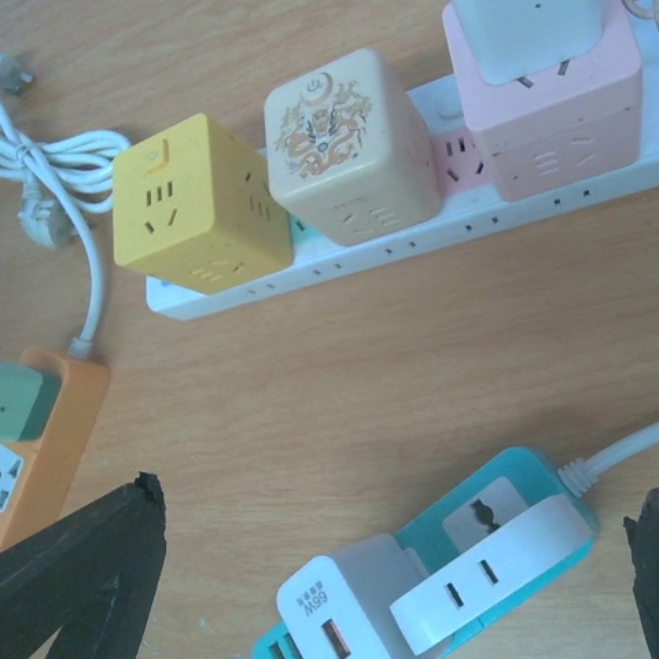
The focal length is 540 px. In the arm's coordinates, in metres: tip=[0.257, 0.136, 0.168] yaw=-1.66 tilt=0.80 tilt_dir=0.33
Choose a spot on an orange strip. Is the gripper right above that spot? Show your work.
Orange strip: at (21, 460)
Where the gripper would land: (526, 491)
Error right in the picture ~ -0.299 m
Error up in the picture ~ 0.011 m
Picture right, in the arm's axes = (cos(yaw), sin(yaw)) = (cos(-1.66), sin(-1.66)) = (-0.089, -0.996)
Picture up, in the arm's axes = (-sin(yaw), cos(yaw)) = (0.996, -0.089)
Move = error right * picture right + error up * picture up = -0.299 * (-0.089, -0.996) + 0.011 * (0.996, -0.089) = (0.038, 0.297) m
Target = tip + move = (0.257, 0.136) + (0.038, 0.297) = (0.295, 0.433) m
Length of the move = sqrt(0.038**2 + 0.297**2) = 0.299 m
Lined up (within 0.02 m)? 0.299 >= 0.02, so no
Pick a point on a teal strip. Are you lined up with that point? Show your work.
Teal strip: at (508, 474)
Where the gripper would land: (526, 491)
Error right in the picture ~ -0.008 m
Error up in the picture ~ 0.006 m
Picture right, in the arm's axes = (cos(yaw), sin(yaw)) = (cos(-1.66), sin(-1.66)) = (-0.089, -0.996)
Picture up, in the arm's axes = (-sin(yaw), cos(yaw)) = (0.996, -0.089)
Move = error right * picture right + error up * picture up = -0.008 * (-0.089, -0.996) + 0.006 * (0.996, -0.089) = (0.007, 0.007) m
Target = tip + move = (0.257, 0.136) + (0.007, 0.007) = (0.264, 0.143) m
Length of the move = sqrt(0.007**2 + 0.007**2) = 0.010 m
Lined up (within 0.02 m)? 0.010 < 0.02, so yes
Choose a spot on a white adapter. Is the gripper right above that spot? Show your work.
White adapter: at (488, 584)
Where the gripper would land: (526, 491)
Error right in the picture ~ -0.003 m
Error up in the picture ~ -0.024 m
Picture right, in the arm's axes = (cos(yaw), sin(yaw)) = (cos(-1.66), sin(-1.66)) = (-0.089, -0.996)
Picture up, in the arm's axes = (-sin(yaw), cos(yaw)) = (0.996, -0.089)
Move = error right * picture right + error up * picture up = -0.003 * (-0.089, -0.996) + (-0.024) * (0.996, -0.089) = (-0.024, 0.005) m
Target = tip + move = (0.257, 0.136) + (-0.024, 0.005) = (0.233, 0.141) m
Length of the move = sqrt((-0.024)**2 + 0.005**2) = 0.025 m
Lined up (within 0.02 m)? 0.025 >= 0.02, so no
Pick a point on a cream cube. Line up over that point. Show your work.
Cream cube: at (345, 144)
Where the gripper would land: (526, 491)
Error right in the picture ~ -0.051 m
Error up in the picture ~ 0.127 m
Picture right, in the arm's axes = (cos(yaw), sin(yaw)) = (cos(-1.66), sin(-1.66)) = (-0.089, -0.996)
Picture up, in the arm's axes = (-sin(yaw), cos(yaw)) = (0.996, -0.089)
Move = error right * picture right + error up * picture up = -0.051 * (-0.089, -0.996) + 0.127 * (0.996, -0.089) = (0.131, 0.039) m
Target = tip + move = (0.257, 0.136) + (0.131, 0.039) = (0.388, 0.175) m
Length of the move = sqrt(0.131**2 + 0.039**2) = 0.137 m
Lined up before the move (within 0.02 m)? 0.137 >= 0.02, so no
